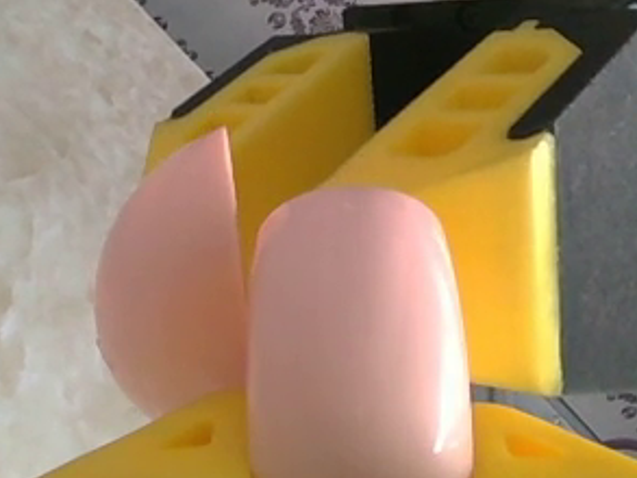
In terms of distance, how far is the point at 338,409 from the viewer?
0.072 meters

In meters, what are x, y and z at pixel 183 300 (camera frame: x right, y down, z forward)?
(-0.016, 0.007, 0.106)

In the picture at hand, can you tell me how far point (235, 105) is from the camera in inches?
5.72

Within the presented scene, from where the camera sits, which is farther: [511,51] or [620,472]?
[511,51]

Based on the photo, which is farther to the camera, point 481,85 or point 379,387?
point 481,85

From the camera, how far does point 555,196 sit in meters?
0.106

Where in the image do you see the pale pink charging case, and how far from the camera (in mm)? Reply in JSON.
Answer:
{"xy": [353, 416], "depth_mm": 72}

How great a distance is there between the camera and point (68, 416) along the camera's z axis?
0.374 metres

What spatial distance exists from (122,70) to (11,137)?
0.127 m

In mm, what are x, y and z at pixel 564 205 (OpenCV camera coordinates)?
(31, -4, 108)

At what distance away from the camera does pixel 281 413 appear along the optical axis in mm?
74

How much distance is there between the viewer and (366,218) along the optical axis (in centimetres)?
8.0

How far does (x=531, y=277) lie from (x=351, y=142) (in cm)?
5.8

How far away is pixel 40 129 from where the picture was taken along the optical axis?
45.6 cm

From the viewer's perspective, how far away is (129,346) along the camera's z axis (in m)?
0.109

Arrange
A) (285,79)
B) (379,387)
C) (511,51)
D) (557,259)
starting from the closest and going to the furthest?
1. (379,387)
2. (557,259)
3. (511,51)
4. (285,79)

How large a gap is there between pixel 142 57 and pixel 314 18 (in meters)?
0.152

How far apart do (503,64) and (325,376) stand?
7.3 cm
